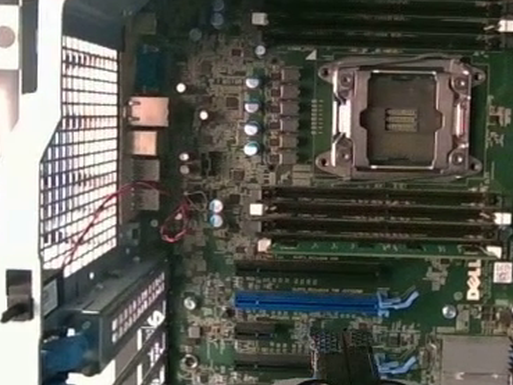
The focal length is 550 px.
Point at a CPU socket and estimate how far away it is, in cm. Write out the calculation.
Position in the image: (399, 107)
Edge pixels: (334, 118), (469, 118)
Apparent size = 469 - 334 = 135 px
Actual size ≈ 8.3 cm
Distance = focal length · actual size / apparent size = 550 · 8.3 / 135 = 33.8 cm
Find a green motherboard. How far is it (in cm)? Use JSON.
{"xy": [376, 125], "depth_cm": 34.0}
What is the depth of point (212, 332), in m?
0.352
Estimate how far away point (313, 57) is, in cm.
34.2
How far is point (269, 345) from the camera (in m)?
0.351
